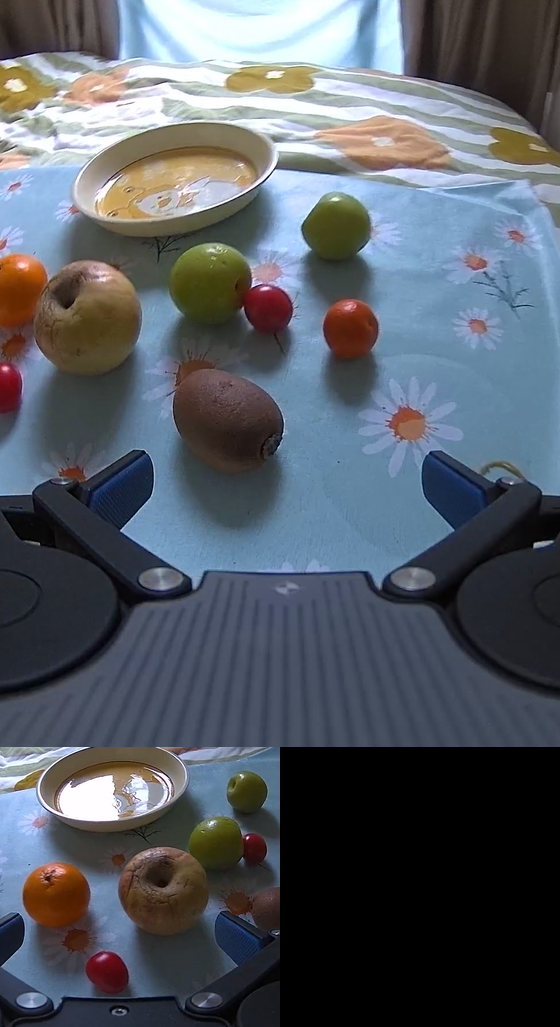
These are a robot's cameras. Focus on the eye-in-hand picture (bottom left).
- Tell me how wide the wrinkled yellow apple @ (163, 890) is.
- 7.0 centimeters
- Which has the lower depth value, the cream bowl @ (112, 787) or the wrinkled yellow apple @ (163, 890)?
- the wrinkled yellow apple
